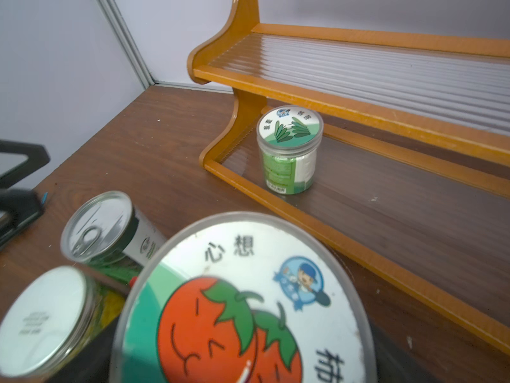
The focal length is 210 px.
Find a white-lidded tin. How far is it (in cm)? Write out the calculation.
Location: (289, 129)
Endpoints: (258, 143), (316, 155)
Apparent size = sqrt((316 - 258)^2 + (155 - 143)^2) = 59 px
Actual size ≈ 7.3 cm
Depth = focal length * actual size / apparent size = 210 * 7.3 / 59 = 26.0 cm
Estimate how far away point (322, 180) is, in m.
0.33
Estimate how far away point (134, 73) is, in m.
0.65
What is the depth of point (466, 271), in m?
0.23
